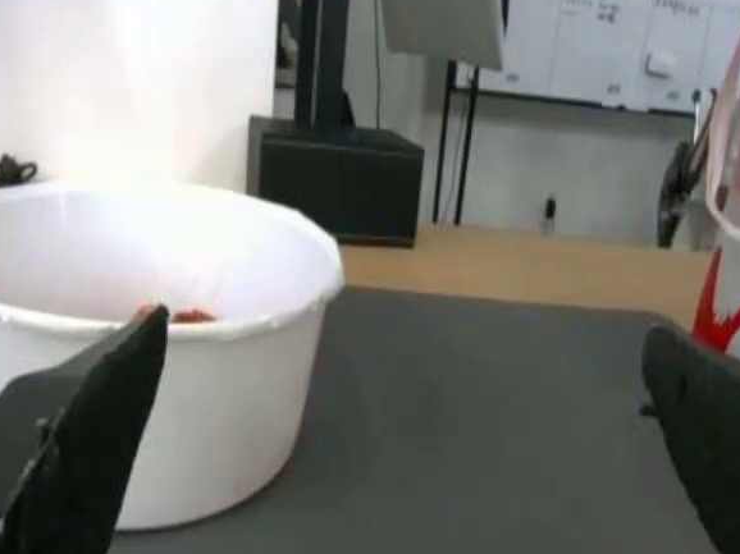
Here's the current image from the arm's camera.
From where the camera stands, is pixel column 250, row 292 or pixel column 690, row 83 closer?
pixel column 250, row 292
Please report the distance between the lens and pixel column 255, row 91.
34 in
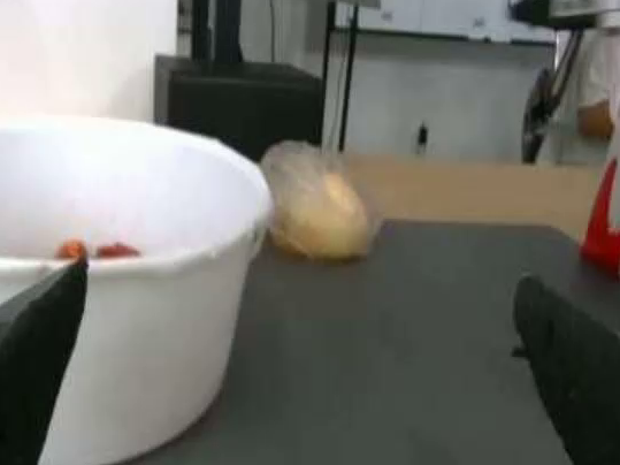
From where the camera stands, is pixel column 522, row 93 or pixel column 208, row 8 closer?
pixel column 208, row 8
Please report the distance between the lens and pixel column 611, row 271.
23 in
